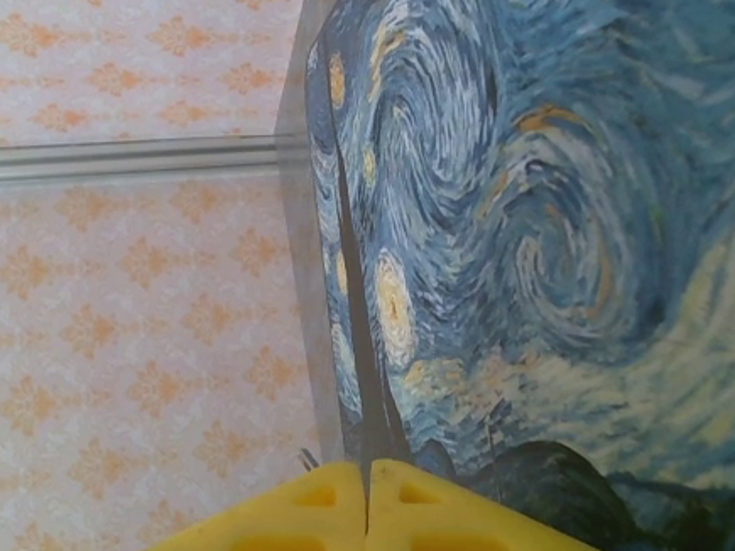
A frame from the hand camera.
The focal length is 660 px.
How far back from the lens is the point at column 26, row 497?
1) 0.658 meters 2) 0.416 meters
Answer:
1) 0.658 meters
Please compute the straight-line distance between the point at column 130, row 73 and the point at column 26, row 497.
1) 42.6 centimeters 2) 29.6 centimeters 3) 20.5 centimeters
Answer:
1) 42.6 centimeters
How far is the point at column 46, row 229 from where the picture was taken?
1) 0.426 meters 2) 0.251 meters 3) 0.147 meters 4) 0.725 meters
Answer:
4) 0.725 meters
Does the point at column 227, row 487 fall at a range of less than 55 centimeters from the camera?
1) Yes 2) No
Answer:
2) No
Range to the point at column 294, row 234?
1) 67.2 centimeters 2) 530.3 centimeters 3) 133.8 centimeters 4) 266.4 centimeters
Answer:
1) 67.2 centimeters
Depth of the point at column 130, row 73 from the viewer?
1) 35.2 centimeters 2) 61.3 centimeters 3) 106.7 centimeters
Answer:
2) 61.3 centimeters
